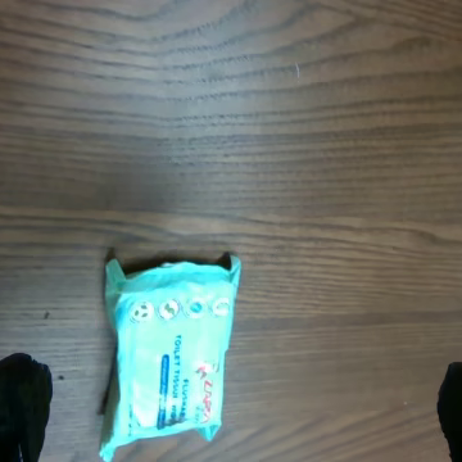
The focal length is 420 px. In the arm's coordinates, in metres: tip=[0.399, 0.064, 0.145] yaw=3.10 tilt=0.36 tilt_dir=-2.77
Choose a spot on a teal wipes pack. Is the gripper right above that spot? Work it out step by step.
Teal wipes pack: at (168, 302)
Where the gripper would land: (149, 212)
Offset right in the image ≈ 0.005 m
Offset up in the image ≈ -0.048 m
Image right, in the arm's axes = (cos(yaw), sin(yaw)) = (cos(3.10), sin(3.10)) = (-0.999, 0.042)
Image up, in the arm's axes = (-sin(yaw), cos(yaw)) = (-0.042, -0.999)
Move = offset right × image right + offset up × image up = 0.005 × (-0.999, 0.042) + (-0.048) × (-0.042, -0.999) = (-0.003, 0.048) m
Target = tip + move = (0.399, 0.064) + (-0.003, 0.048) = (0.396, 0.112) m
Length of the move = √((-0.003)² + 0.048²) = 0.048 m
Lined up (within 0.02 m)? 0.048 ≥ 0.02, so no
